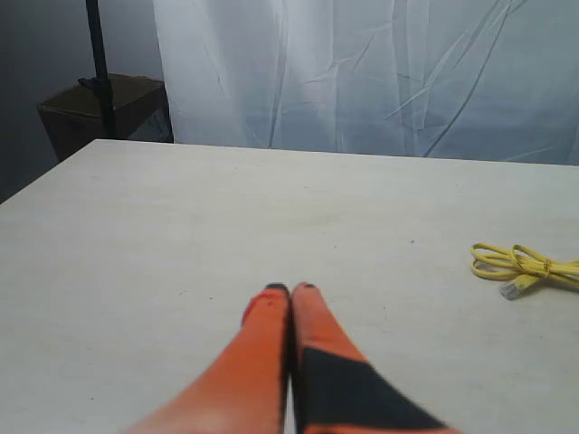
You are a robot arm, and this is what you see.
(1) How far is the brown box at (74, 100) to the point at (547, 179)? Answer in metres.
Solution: 0.857 m
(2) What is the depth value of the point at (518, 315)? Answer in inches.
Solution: 15.3 in
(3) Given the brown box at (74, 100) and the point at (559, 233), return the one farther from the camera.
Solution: The brown box at (74, 100)
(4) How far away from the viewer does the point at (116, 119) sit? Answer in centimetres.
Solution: 85.7 cm
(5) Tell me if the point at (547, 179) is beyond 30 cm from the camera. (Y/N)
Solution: Y
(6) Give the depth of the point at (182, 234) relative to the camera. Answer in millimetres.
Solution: 494 mm
